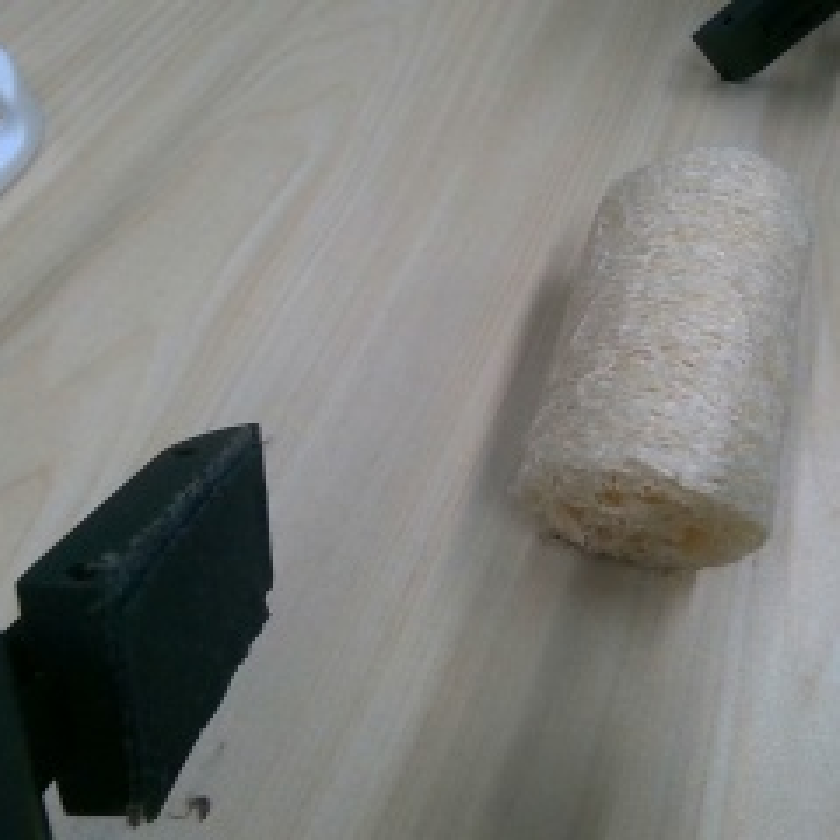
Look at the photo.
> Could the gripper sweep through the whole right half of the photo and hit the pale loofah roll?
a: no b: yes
b
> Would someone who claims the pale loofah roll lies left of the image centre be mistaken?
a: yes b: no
a
